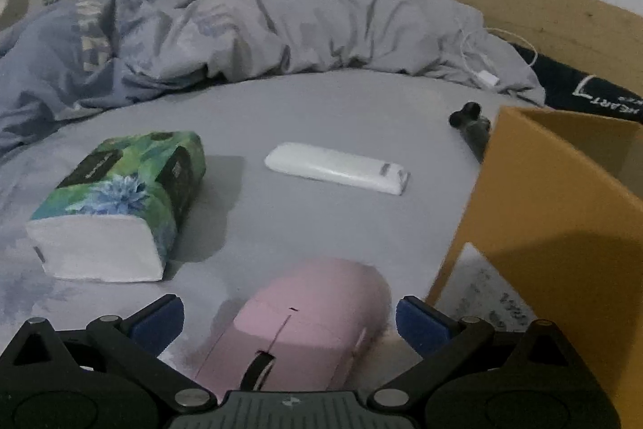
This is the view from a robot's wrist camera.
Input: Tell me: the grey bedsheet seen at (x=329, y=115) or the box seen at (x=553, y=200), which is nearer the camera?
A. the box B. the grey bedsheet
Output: A. the box
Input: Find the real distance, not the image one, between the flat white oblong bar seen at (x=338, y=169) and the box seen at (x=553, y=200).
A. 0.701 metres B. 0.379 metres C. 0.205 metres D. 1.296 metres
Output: C. 0.205 metres
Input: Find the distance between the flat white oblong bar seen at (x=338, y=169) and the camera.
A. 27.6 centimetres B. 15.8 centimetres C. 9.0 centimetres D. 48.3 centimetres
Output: A. 27.6 centimetres
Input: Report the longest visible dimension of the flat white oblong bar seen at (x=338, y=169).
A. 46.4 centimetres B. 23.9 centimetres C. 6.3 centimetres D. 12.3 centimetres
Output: D. 12.3 centimetres
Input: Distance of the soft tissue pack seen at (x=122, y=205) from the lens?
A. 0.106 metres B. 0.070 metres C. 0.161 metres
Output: C. 0.161 metres
